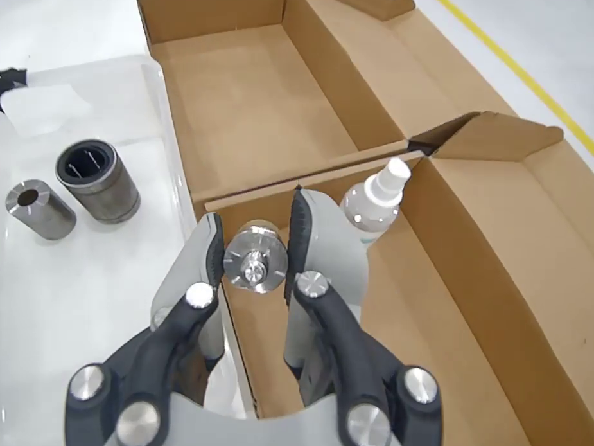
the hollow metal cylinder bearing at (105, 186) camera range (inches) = 10
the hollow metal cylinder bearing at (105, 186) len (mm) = 83
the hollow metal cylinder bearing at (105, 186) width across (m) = 0.05
